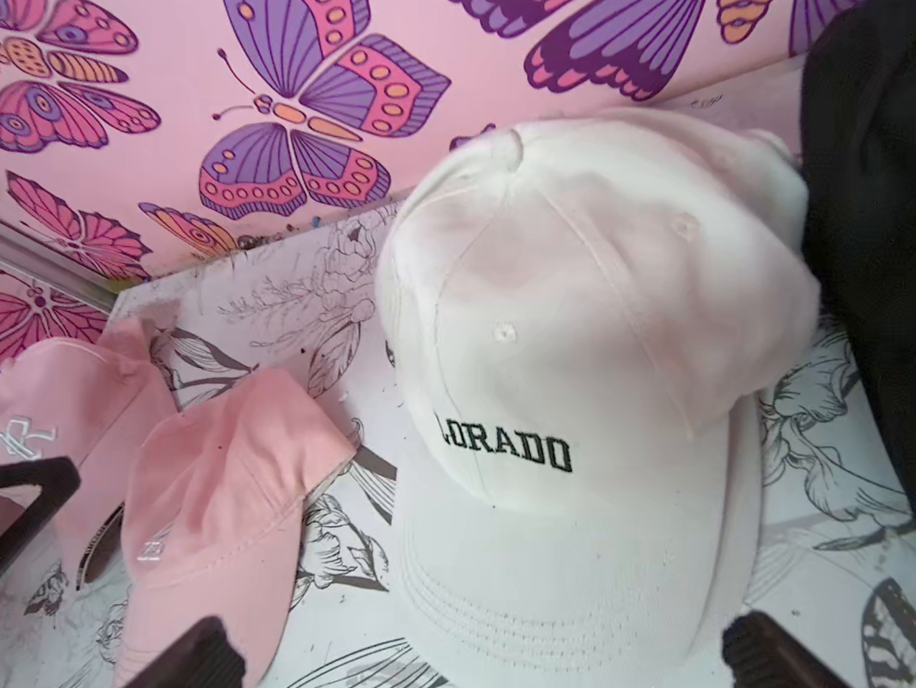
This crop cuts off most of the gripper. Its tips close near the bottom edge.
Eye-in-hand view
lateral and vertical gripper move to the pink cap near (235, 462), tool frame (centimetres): left by 16, down by 12
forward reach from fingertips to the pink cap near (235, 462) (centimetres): 21
